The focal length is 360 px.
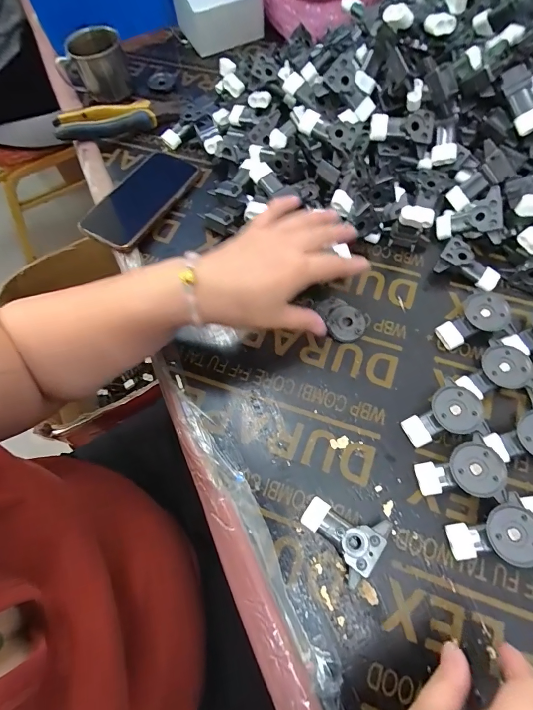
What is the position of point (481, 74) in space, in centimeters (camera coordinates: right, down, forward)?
(22.1, -28.8, 37.7)

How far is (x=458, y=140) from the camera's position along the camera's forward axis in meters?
0.413

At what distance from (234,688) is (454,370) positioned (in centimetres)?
39.9

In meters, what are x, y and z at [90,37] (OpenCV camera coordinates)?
(-0.240, -0.433, 0.515)

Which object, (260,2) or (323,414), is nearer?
(323,414)

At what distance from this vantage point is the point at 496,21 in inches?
15.37

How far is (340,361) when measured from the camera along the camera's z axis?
0.375m

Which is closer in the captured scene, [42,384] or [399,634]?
[399,634]

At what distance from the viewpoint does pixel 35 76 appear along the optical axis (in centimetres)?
81.1

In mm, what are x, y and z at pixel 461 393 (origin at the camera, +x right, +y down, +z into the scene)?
(178, 35, 327)

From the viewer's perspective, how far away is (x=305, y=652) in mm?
274

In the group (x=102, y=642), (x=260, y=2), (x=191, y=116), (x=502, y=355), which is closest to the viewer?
(x=102, y=642)

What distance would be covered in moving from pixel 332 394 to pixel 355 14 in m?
0.470

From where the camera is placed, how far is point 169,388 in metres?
0.372

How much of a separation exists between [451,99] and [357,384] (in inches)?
12.91

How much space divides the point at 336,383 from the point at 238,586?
20.0 cm

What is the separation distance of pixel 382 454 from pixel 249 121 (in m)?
0.450

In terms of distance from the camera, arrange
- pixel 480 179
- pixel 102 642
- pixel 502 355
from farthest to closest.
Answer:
pixel 480 179 > pixel 502 355 > pixel 102 642

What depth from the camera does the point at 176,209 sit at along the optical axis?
468mm

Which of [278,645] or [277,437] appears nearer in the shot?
[278,645]

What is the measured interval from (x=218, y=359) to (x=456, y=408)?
0.233 m

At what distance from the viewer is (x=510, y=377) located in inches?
13.01

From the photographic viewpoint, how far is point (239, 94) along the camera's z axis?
1.611 feet
